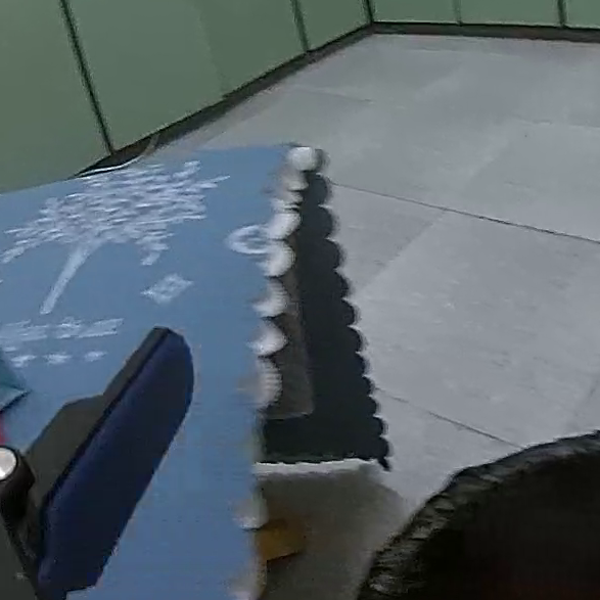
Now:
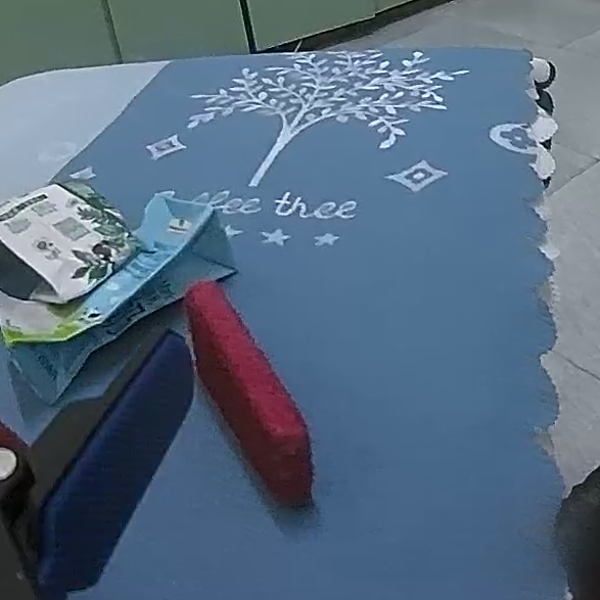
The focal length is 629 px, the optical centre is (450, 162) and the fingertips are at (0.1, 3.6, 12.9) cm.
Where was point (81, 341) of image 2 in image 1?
out of view
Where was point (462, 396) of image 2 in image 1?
[174, 480]
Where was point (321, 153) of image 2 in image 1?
[100, 276]
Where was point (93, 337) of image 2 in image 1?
out of view
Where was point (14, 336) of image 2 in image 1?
out of view
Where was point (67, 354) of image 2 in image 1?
out of view
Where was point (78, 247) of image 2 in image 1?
out of view
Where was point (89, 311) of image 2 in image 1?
out of view
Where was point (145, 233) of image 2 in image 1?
out of view
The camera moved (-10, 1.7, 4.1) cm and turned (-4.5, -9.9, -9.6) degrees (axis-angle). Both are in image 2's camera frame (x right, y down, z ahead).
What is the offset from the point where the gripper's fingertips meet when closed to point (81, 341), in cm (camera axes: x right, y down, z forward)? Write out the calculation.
Match in image 1: out of view, so can't triangulate
Depth ≈ 22.0 cm
Right of the camera ≈ -15.3 cm
Down from the camera ≈ 7.4 cm
Offset = (right, down, depth) − fingertips = (-15.3, 7.4, 22.0) − (0.1, 3.6, 12.9) = (-15.4, 3.8, 9.1) cm
Would the fingertips close on that exact spot? no
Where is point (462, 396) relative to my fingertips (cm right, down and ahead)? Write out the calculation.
Match in image 1: (174, 480)
Lens distortion: too large to triangulate
Depth ≈ 21.7 cm
Right of the camera ≈ 0.4 cm
Down from the camera ≈ 8.5 cm
Offset = (right, down, depth) − fingertips = (0.4, 8.5, 21.7) − (0.1, 3.6, 12.9) = (0.3, 4.9, 8.8) cm
Would the fingertips close on that exact spot? no
